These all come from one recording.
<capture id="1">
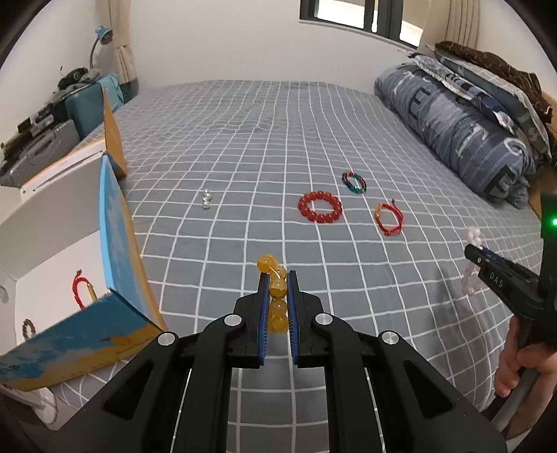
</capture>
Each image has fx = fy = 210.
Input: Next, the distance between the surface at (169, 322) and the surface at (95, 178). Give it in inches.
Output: 9.0
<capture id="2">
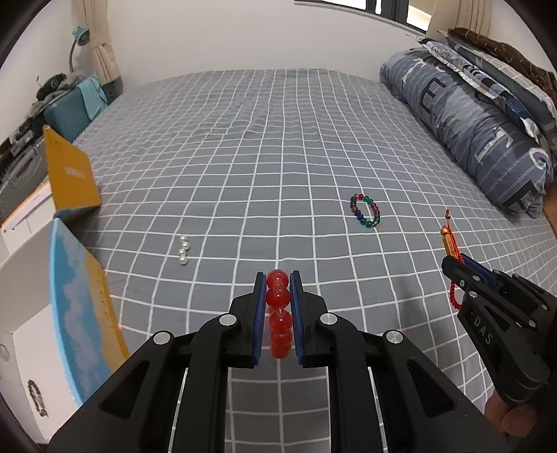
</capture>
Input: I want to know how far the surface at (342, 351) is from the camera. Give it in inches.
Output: 2.2
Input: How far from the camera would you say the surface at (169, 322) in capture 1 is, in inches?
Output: 7.8
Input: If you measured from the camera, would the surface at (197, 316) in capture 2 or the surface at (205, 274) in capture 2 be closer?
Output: surface at (197, 316) in capture 2
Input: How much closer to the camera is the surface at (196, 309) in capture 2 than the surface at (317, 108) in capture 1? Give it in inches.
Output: 21.7
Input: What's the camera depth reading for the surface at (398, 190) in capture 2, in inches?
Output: 14.7
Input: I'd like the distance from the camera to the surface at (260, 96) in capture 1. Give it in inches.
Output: 32.7
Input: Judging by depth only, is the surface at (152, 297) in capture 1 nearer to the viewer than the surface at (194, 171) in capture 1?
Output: Yes.
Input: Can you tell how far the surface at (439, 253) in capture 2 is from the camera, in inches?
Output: 10.6
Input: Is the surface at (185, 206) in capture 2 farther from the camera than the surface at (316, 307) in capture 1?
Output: Yes.
